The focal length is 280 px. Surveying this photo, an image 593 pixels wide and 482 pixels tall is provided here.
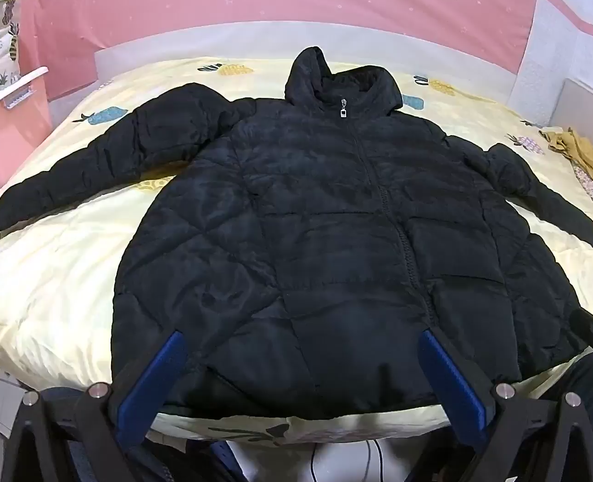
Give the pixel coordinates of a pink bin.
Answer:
(6, 125)

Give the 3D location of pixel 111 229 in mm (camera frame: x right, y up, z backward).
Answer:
(-213, 15, -275)

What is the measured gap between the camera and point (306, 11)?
0.698m

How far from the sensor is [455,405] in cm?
6.8

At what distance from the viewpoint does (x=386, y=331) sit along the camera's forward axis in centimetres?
18.7

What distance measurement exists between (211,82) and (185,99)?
0.385 metres

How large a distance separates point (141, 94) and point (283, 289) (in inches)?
28.22

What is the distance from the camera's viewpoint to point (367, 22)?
717 millimetres

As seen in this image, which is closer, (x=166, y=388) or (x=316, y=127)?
(x=166, y=388)

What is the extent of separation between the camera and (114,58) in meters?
0.737

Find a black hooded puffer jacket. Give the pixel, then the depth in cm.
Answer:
[314,225], 26.0 cm

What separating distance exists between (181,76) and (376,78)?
0.566m

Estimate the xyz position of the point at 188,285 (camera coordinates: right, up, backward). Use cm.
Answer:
(-8.3, -3.3, -20.4)

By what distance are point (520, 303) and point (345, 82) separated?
604mm

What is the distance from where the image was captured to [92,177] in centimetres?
31.5

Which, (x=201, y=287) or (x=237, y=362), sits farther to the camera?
(x=201, y=287)

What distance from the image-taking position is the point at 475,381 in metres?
0.066

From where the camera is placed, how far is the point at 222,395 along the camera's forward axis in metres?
0.154
